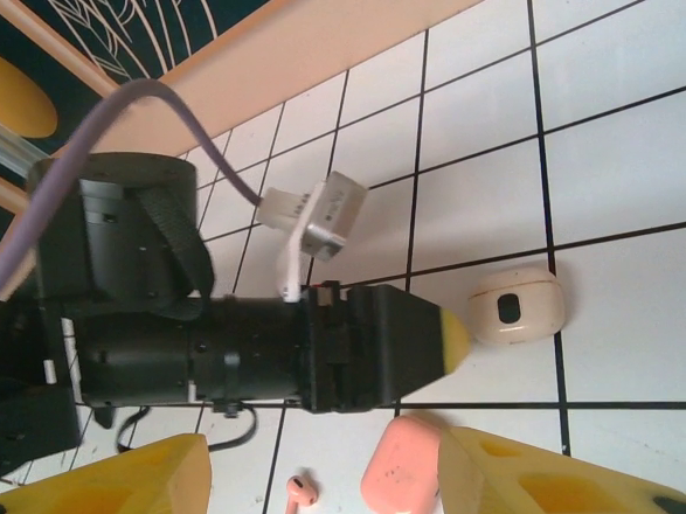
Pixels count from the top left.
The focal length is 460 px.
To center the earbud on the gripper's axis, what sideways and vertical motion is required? left: 0.010 metres / down: 0.188 metres
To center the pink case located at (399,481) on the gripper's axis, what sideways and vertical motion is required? right: 0.048 metres / down: 0.146 metres
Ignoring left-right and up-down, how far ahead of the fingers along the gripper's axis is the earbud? roughly 0.147 metres
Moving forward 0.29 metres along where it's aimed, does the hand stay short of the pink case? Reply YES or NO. NO
